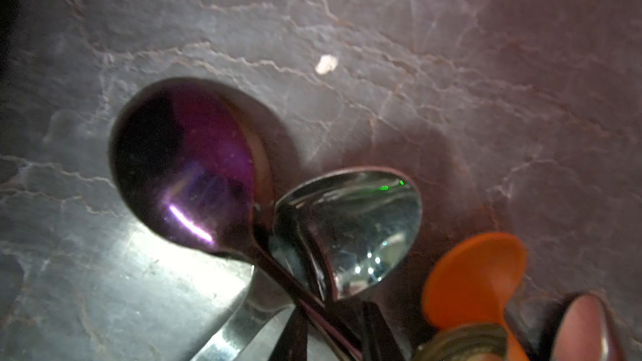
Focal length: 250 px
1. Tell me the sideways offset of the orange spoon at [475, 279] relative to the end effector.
2.0 inches right
